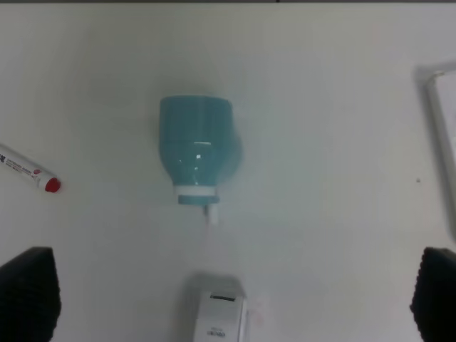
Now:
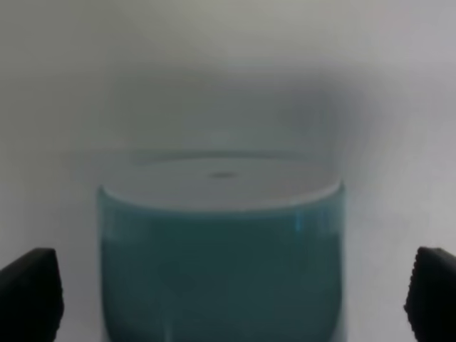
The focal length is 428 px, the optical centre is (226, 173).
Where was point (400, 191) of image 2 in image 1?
[270, 131]
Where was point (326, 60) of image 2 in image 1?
[242, 82]
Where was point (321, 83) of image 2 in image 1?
[241, 91]
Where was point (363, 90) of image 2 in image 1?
[256, 93]
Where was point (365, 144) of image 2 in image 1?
[257, 113]
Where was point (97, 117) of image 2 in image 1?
[155, 103]
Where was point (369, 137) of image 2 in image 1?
[258, 111]
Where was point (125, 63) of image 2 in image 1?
[167, 83]
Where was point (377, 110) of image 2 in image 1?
[261, 101]
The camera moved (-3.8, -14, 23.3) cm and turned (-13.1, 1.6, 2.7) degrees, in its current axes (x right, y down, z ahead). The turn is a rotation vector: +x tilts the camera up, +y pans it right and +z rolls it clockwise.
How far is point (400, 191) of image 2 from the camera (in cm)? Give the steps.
Same point in image 1: (270, 131)
Lens distortion: small
Without the rotation = (270, 131) rotated by (13.1, -1.6, -2.7) degrees = (255, 26)
Parallax in y = 26 - 191 = -165 px
Pixels from centre = 26 - 173 = -147 px
Depth = (focal length * move down - pixels from centre * move ahead) / parallax = (428 * (-14) - (-147) * 23.3) / (-165) = (-5992 - (-3425.1)) / (-165) = -2566.9 / (-165) = 15.6 cm
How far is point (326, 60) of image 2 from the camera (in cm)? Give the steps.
Same point in image 1: (242, 82)
Lens distortion: small
Without the rotation = (242, 82) rotated by (13.1, -1.6, -2.7) degrees = (224, -28)
Parallax in x = 224 - 326 = -102 px
Pixels from centre = 224 - 226 = -2 px
Depth = (focal length * move right - pixels from centre * move ahead) / parallax = (428 * (-3.8) - (-2) * 23.3) / (-102) = (-1626.4 - (-46.6)) / (-102) = -1579.8 / (-102) = 15.5 cm
